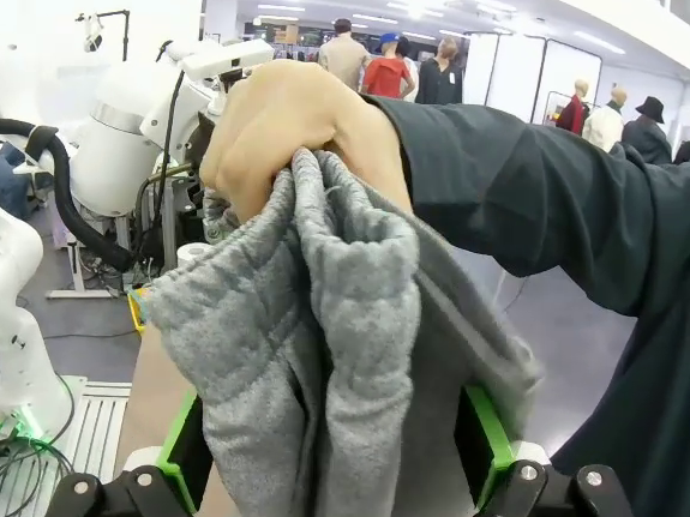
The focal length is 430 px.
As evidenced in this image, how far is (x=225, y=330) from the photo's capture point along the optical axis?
92 millimetres

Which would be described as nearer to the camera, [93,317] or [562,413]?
[562,413]

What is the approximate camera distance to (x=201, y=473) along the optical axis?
0.342ft

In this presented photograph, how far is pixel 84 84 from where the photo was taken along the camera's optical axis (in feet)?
9.16

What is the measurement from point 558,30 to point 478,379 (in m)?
6.17

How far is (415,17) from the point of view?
19.087 ft

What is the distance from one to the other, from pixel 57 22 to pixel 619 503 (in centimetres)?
387.1

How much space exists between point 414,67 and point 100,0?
120.19 inches

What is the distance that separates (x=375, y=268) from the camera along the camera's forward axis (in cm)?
8.4

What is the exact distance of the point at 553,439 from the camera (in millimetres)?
1709

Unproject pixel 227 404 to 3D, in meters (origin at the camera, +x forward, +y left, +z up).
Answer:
(0.093, 0.027, -0.033)

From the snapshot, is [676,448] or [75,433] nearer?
[676,448]

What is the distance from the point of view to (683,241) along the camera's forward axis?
336 mm

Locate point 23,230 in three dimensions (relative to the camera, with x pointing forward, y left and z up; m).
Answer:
(0.599, 0.548, 0.053)

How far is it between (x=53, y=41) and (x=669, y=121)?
6.65 m

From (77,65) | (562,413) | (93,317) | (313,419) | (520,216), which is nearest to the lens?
(313,419)

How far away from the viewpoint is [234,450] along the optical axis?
0.306 ft
